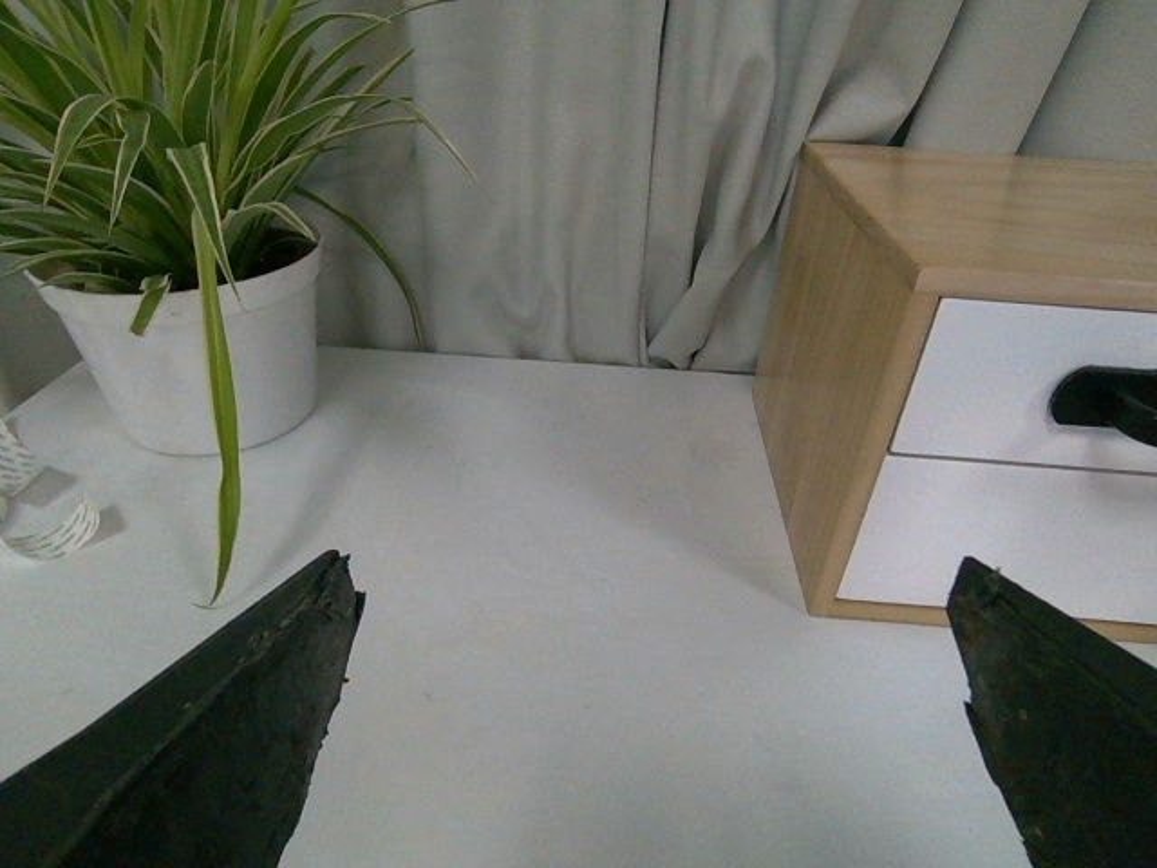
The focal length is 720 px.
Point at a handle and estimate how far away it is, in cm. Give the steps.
Pixel: (1107, 400)
Edges: (1102, 427), (1108, 368)
Size in pixels = sqrt((1108 - 1102)^2 + (427 - 368)^2) = 59 px
True size ≈ 2.7 cm
Depth = focal length * true size / size in pixels = 720 * 2.7 / 59 = 32.9 cm
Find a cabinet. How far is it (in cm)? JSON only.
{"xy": [823, 362], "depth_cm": 42.0}
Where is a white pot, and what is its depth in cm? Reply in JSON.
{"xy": [190, 346], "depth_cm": 44.3}
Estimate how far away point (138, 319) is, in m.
0.384
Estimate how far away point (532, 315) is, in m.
0.636
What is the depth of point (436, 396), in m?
0.599
